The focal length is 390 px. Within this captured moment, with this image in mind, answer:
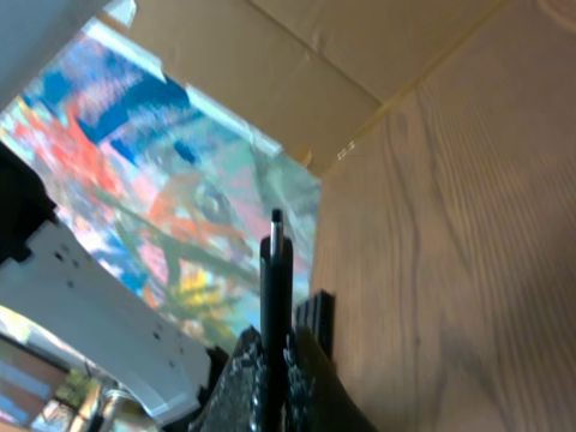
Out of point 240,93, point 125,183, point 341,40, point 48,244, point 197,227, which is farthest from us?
point 197,227

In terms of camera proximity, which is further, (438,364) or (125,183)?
(125,183)

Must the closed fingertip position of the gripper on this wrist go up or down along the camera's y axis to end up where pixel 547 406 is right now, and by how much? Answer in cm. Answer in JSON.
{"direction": "down", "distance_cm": 9.2}

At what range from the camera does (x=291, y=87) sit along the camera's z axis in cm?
74.7

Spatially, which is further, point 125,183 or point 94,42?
point 125,183

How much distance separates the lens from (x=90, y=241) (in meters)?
1.156

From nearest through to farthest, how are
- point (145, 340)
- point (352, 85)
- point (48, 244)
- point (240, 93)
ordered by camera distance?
point (48, 244) < point (145, 340) < point (352, 85) < point (240, 93)

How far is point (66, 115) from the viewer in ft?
2.856

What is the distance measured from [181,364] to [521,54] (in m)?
0.532

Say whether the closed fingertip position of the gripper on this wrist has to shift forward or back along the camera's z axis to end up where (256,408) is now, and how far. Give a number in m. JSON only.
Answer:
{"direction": "back", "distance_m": 0.034}

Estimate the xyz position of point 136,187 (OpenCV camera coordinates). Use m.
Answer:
(-0.394, -0.073, 0.987)

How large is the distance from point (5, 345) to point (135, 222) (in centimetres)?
87.4

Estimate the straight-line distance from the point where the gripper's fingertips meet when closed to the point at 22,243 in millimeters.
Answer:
265

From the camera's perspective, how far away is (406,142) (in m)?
0.618

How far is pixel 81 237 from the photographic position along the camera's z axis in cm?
115.0

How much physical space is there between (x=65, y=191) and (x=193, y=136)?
446 millimetres

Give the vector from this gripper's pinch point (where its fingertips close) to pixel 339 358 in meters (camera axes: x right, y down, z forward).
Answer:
(0.067, 0.138, 0.382)

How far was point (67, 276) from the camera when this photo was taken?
298 millimetres

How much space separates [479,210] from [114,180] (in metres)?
0.863

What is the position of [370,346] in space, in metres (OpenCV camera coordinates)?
(0.091, 0.146, 0.443)

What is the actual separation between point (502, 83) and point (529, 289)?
0.953 feet

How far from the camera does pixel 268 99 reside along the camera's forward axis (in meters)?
0.773

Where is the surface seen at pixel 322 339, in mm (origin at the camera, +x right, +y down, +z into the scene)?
(43, 159, 508)

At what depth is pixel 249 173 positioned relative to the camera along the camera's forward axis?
914 millimetres

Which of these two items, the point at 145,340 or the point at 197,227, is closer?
the point at 145,340

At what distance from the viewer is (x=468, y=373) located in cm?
32.6

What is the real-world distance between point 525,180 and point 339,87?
1.397 ft
